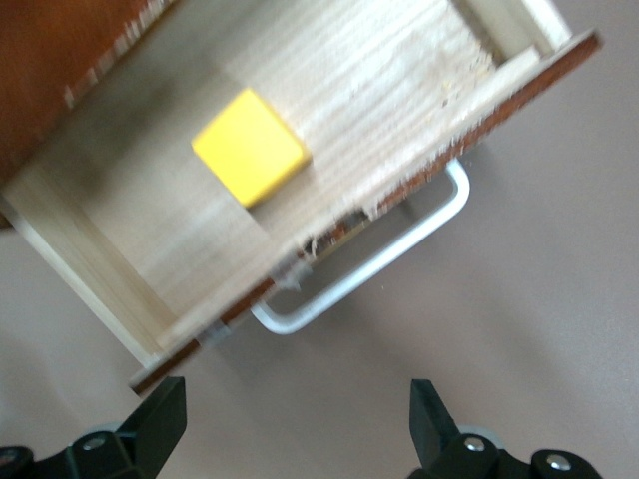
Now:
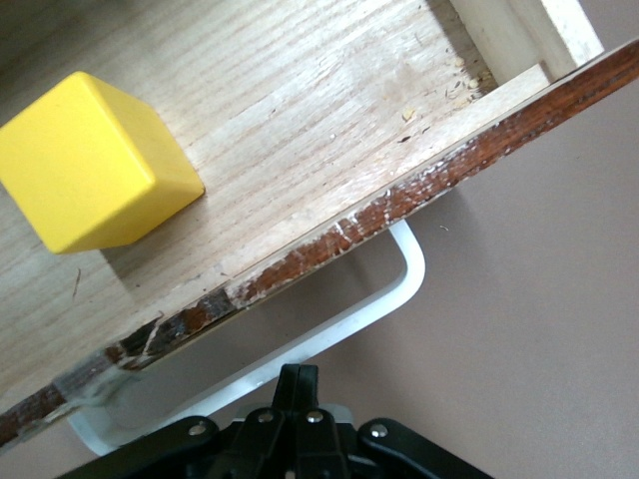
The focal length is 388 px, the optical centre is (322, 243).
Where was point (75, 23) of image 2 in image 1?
[209, 50]
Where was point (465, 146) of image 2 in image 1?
[494, 106]
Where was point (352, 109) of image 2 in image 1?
[407, 86]
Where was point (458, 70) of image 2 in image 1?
[478, 48]
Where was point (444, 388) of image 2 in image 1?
[480, 285]
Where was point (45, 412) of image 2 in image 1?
[264, 293]
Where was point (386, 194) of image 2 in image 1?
[451, 139]
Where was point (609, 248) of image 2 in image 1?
[599, 163]
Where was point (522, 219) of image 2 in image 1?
[529, 148]
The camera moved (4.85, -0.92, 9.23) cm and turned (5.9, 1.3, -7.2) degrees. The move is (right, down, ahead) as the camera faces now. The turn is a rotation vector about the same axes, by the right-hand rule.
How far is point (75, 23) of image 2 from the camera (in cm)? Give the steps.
In image 1: (209, 50)
Lens distortion: small
Without the rotation = (209, 50) rotated by (-5.9, -1.3, 7.2) degrees = (227, 84)
Parallax in x = 227 − 75 = 152 px
Pixels from centre = 227 − 322 = -95 px
Depth = (focal length × move right − pixels from centre × move ahead) / parallax = (388 × 4.85 − (-95) × 9.23) / 152 = (1881.8 − (-876.85)) / 152 = 2758.65 / 152 = 18.1 cm
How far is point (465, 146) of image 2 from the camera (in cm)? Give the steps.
In image 1: (494, 106)
Lens distortion: small
Without the rotation = (494, 106) rotated by (-5.9, -1.3, 7.2) degrees = (492, 171)
Parallax in x = 492 − 465 = 27 px
Pixels from centre = 492 − 322 = 170 px
Depth = (focal length × move right − pixels from centre × move ahead) / parallax = (388 × 4.85 − 170 × 9.23) / 27 = (1881.8 − 1569.1) / 27 = 312.7 / 27 = 11.6 cm
